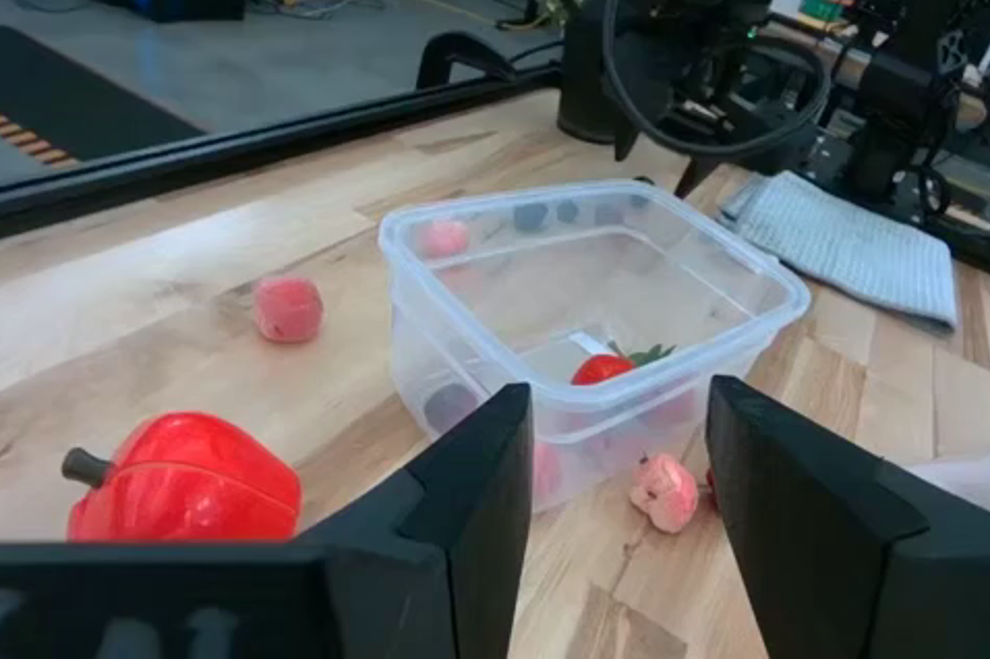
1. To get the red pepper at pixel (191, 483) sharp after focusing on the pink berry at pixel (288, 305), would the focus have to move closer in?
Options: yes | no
yes
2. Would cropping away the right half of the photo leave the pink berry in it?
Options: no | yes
yes
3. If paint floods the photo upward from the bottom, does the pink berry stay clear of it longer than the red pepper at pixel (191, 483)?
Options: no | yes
yes
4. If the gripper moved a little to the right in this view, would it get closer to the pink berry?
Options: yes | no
no
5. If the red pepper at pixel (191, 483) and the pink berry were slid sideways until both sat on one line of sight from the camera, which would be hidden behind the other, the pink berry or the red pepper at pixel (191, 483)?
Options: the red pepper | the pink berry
the pink berry
